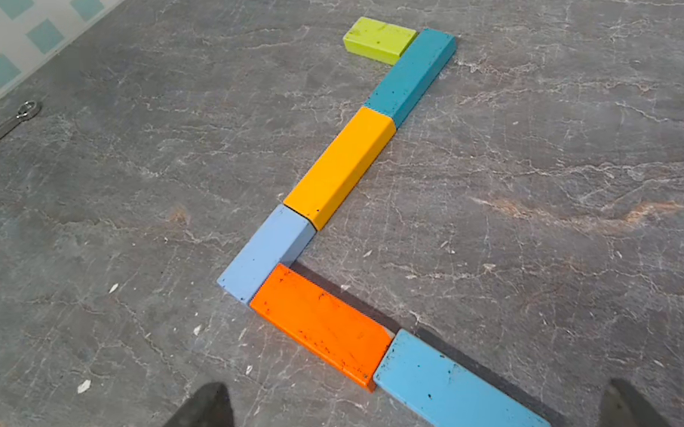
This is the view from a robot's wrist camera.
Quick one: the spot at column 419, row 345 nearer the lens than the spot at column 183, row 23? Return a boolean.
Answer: True
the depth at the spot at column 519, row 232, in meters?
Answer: 0.302
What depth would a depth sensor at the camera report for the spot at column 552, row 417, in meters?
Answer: 0.251
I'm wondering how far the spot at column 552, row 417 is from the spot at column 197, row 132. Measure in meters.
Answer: 0.334
